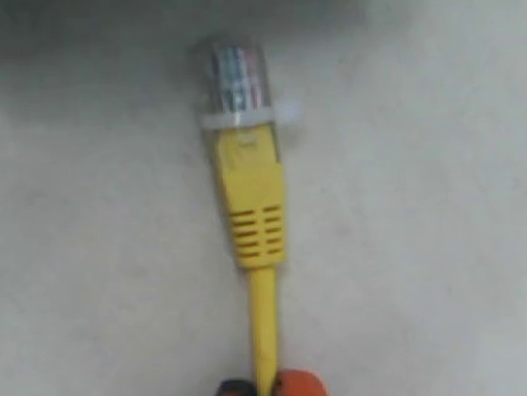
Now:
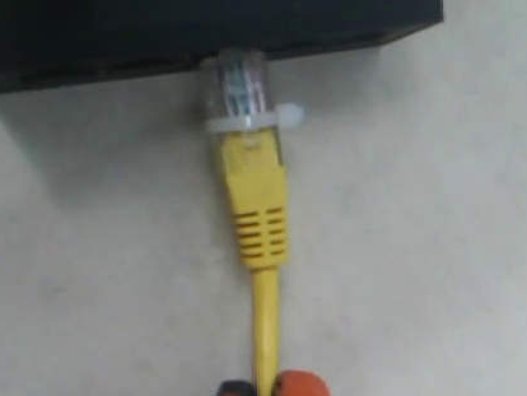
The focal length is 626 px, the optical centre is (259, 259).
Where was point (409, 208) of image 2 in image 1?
[419, 79]
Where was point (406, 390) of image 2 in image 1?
[428, 287]
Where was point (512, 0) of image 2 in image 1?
out of view
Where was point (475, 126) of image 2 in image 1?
out of view
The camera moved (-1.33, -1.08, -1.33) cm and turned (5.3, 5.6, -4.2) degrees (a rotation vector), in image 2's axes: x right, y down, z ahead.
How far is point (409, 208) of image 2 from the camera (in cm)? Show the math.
Same point in image 1: (419, 79)
Lens distortion: small
Corrected for the turn = (419, 79) rotated by (-5.3, -5.6, 4.2) degrees = (363, 153)
Disparity in y = 153 - 208 = -55 px
Pixels from centre = 153 - 259 = -106 px
Depth = (focal length * move down - pixels from centre * move ahead) / disparity = (626 * (-1.08) - (-106) * (-1.33)) / (-55) = (-676.08 - 140.98) / (-55) = -817.06 / (-55) = 14.9 cm
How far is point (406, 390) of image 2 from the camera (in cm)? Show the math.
Same point in image 1: (428, 287)
Lens distortion: small
Corrected for the turn = (428, 287) rotated by (-5.3, -5.6, 4.2) degrees = (361, 354)
Disparity in x = 361 - 406 = -45 px
Pixels from centre = 361 - 259 = 102 px
Depth = (focal length * move right - pixels from centre * move ahead) / disparity = (626 * (-1.33) - 102 * (-1.33)) / (-45) = (-832.58 - (-135.66)) / (-45) = -696.92 / (-45) = 15.5 cm
